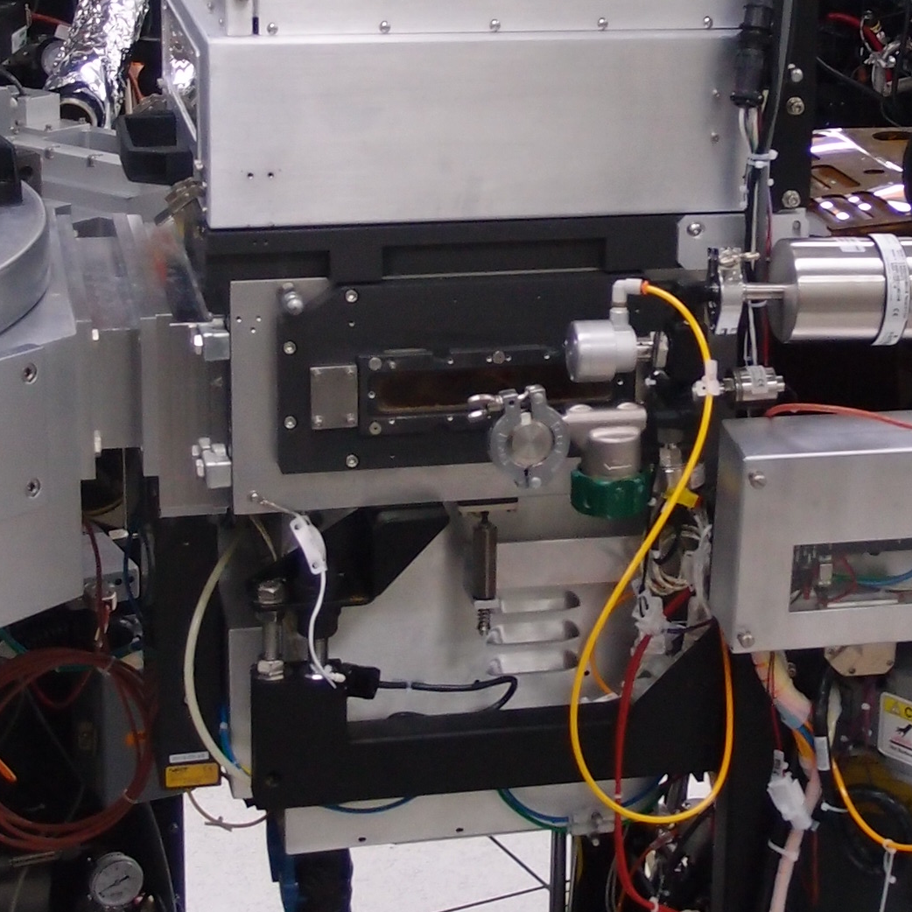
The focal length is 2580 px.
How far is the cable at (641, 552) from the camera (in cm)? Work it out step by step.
Endpoints: (645, 275), (645, 825)
Physical size ≈ 40.6 cm
Size in pixels = 825 - 275 = 550 px
Depth = focal length · physical size / size in pixels = 2580 · 40.6 / 550 = 190.5 cm
